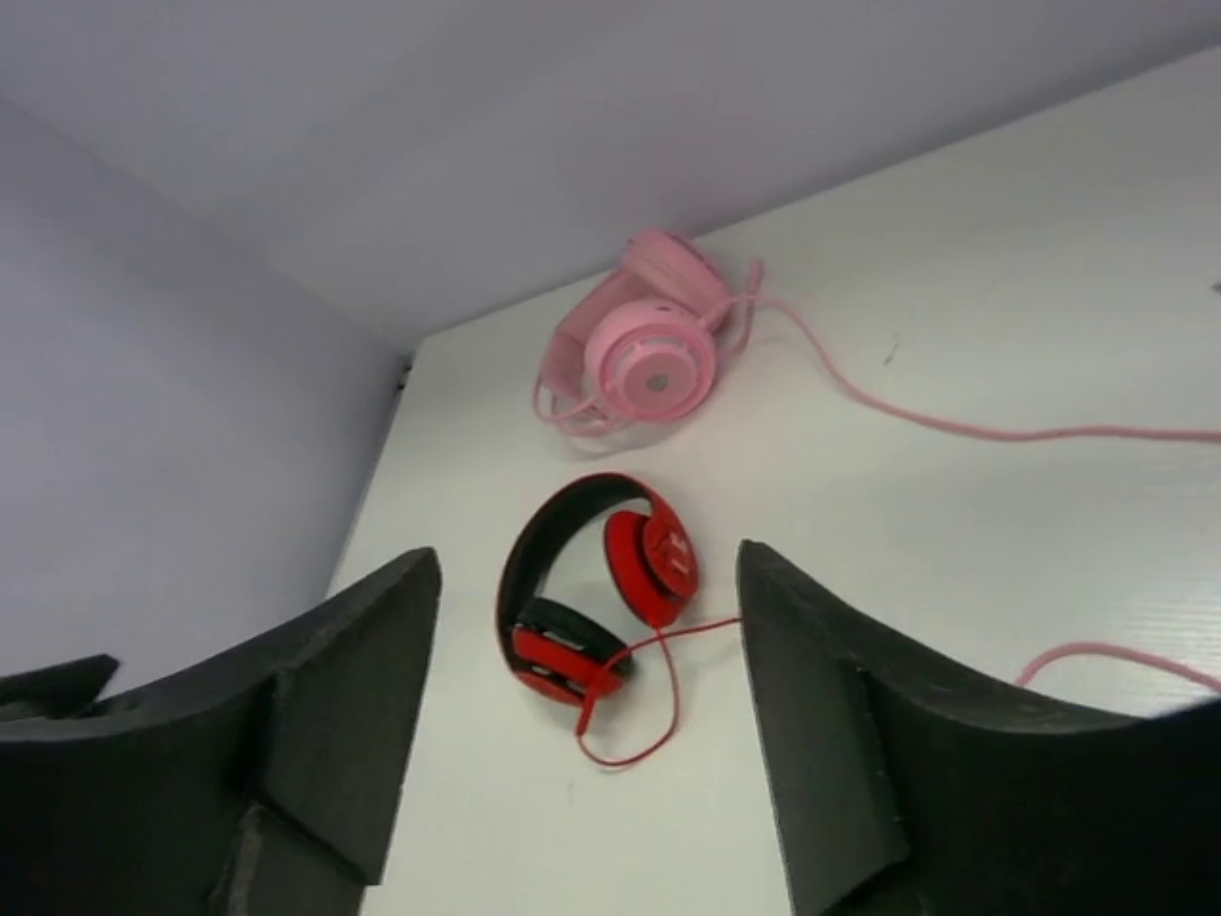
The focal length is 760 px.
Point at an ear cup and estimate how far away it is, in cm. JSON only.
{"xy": [641, 590], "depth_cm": 49.0}
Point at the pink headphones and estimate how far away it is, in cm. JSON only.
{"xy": [634, 353], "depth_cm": 57.2}
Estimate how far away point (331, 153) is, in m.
0.74
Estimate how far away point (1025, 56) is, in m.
0.51
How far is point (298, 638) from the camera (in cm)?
9.6
